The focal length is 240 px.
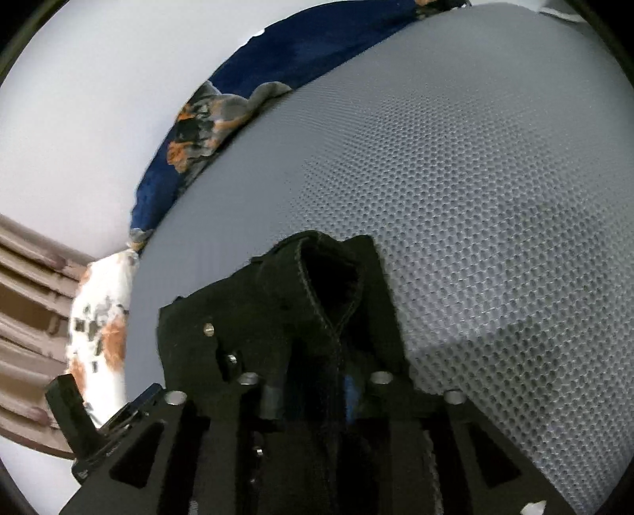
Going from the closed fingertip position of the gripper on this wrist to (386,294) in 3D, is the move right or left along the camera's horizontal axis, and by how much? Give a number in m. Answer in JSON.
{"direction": "right", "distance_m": 0.037}

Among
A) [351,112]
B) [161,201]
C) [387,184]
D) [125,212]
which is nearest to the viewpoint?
[387,184]

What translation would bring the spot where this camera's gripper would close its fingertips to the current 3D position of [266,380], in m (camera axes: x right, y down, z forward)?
(-0.019, 0.003, -0.049)

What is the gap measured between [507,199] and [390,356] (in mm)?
109

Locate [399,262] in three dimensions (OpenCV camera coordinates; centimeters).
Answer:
(4.7, -0.4, 13.4)

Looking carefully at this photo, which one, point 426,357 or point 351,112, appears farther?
point 351,112

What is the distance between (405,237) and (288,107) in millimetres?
299

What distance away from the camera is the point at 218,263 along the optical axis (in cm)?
26.1

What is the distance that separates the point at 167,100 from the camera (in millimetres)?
354

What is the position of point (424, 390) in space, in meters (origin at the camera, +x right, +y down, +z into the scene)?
(0.052, 0.059, 0.100)

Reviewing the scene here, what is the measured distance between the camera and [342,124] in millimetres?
213

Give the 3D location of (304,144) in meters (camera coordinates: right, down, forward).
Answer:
(-0.013, -0.135, 0.241)

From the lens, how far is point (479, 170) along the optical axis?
0.117 m

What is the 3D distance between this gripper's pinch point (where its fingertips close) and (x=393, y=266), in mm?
58

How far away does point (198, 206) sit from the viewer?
386 millimetres

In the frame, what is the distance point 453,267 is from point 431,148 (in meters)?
0.090

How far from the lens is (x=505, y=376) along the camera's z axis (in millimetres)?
78

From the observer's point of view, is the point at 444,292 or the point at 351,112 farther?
the point at 351,112

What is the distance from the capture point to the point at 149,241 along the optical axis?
23.71 inches

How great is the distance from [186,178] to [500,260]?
1.834 feet

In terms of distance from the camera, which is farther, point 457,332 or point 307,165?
point 307,165

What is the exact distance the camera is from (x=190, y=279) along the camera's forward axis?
0.988 ft

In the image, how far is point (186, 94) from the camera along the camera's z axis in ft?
1.167

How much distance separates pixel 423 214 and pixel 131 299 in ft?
2.523

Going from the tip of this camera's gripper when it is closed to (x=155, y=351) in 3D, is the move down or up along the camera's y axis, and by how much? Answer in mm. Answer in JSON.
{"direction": "down", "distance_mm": 99}

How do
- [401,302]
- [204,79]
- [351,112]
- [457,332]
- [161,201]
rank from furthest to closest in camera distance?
[161,201] → [204,79] → [351,112] → [401,302] → [457,332]

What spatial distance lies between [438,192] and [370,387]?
0.118 m
